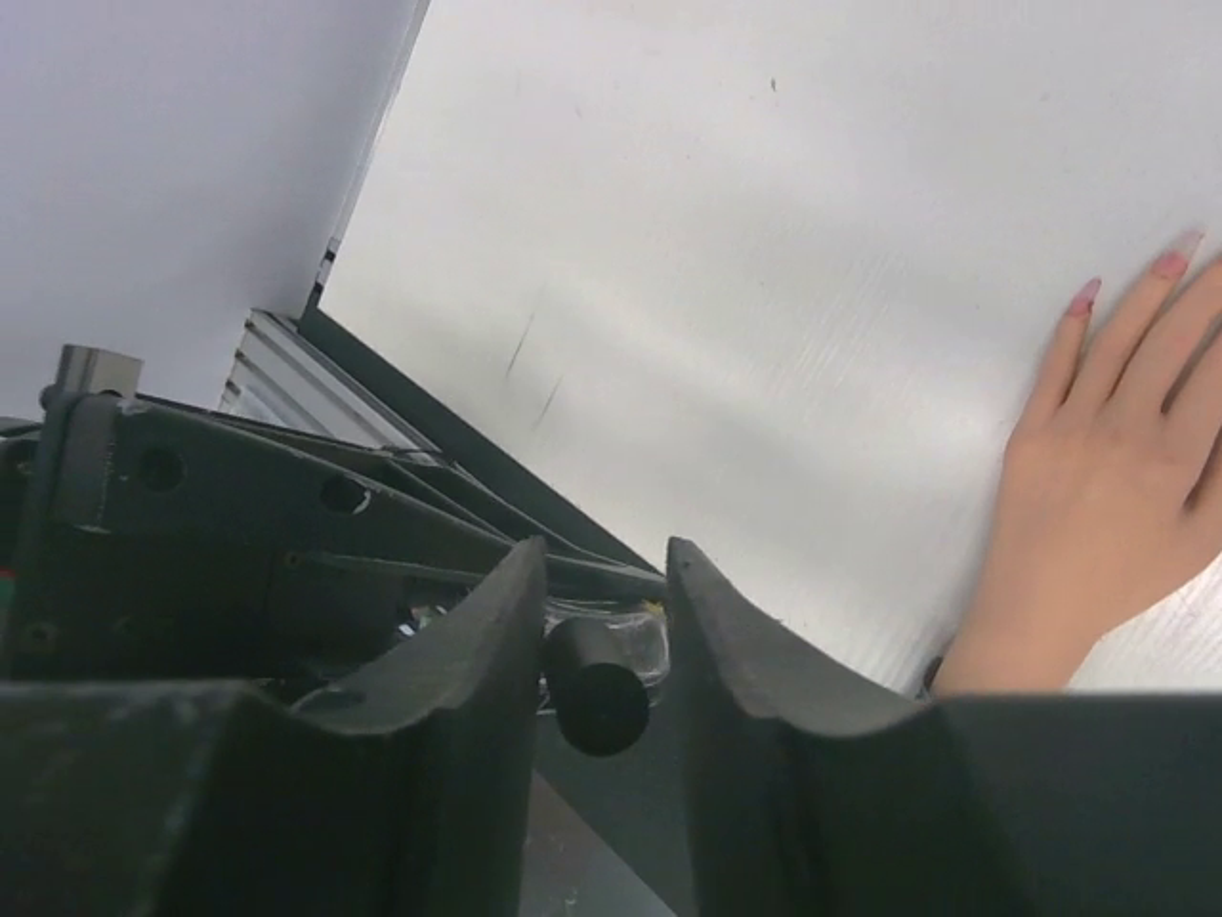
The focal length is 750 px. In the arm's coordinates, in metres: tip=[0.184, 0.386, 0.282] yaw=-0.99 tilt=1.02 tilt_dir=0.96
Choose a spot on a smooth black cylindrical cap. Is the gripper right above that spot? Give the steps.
Smooth black cylindrical cap: pixel (600, 698)
Spot straight below the gripper: (889, 516)
Error right in the image ~ 0.012 m (as if seen from straight overhead; perspective puts the point's pixel left of the landing spot)
Error up in the image ~ -0.021 m
Image right, in the arm's axes = (cos(yaw), sin(yaw)) = (cos(-0.99), sin(-0.99)) = (0.549, -0.836)
Image up, in the arm's axes = (-sin(yaw), cos(yaw)) = (0.836, 0.549)
Move = error right * image right + error up * image up = 0.012 * (0.549, -0.836) + (-0.021) * (0.836, 0.549) = (-0.011, -0.022) m
Goal = tip + move = (0.184, 0.386) + (-0.011, -0.022) = (0.173, 0.364) m
Distance to move = sqrt((-0.011)**2 + (-0.022)**2) = 0.025 m
Lined up (within 0.02 m)? 0.025 >= 0.02, so no
